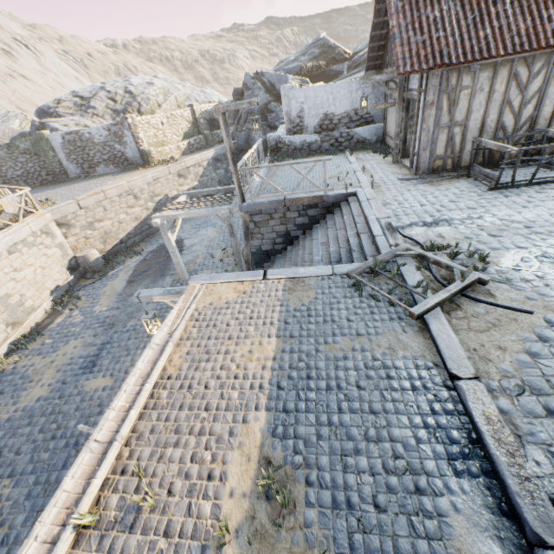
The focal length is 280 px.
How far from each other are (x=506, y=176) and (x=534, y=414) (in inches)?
301

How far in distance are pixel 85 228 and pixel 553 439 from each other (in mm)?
17910

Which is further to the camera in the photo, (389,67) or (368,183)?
(389,67)

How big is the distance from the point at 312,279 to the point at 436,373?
2.65m

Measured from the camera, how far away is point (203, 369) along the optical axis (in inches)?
158

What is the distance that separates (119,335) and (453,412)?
1039cm

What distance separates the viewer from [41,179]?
20.2m

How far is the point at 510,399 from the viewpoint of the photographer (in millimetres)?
2988

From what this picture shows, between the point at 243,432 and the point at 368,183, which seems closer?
the point at 243,432

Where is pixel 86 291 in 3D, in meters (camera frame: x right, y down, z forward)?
(-8.95, 0.67, 13.05)

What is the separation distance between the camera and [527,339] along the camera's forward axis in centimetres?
356

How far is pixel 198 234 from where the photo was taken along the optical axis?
54.8 feet

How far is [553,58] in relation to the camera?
7.17m

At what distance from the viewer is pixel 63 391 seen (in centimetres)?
827

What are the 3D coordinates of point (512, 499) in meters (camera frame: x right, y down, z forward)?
(1.94, 1.83, 2.29)

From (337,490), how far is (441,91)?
9778mm

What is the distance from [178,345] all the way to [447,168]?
955 centimetres

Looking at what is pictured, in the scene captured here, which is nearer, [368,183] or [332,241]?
[332,241]

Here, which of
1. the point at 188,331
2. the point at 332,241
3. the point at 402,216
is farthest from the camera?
the point at 332,241

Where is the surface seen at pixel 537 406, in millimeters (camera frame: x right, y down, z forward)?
(2714, 1350, 2891)

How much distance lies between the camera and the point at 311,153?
48.6ft

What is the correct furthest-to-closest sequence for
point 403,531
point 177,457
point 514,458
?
point 177,457, point 514,458, point 403,531

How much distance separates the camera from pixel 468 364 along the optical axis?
10.9 ft
